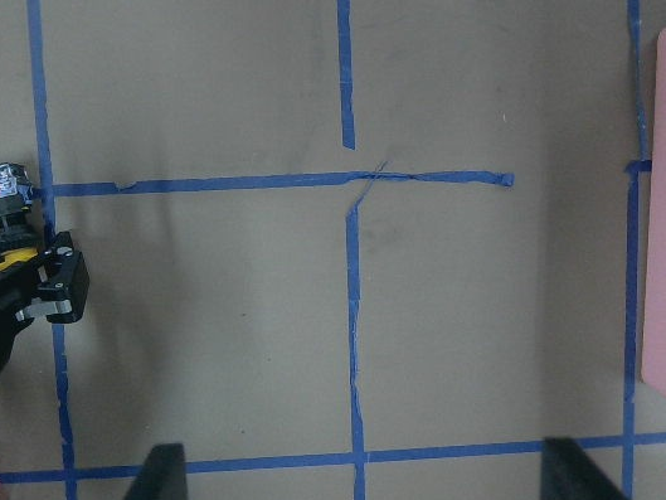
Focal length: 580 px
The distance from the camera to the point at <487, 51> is 474 millimeters.
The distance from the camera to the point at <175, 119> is 461 millimeters.
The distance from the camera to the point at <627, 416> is 516 millimeters.
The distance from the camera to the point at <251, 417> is 491 millimeters.
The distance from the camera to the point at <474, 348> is 499 millimeters.
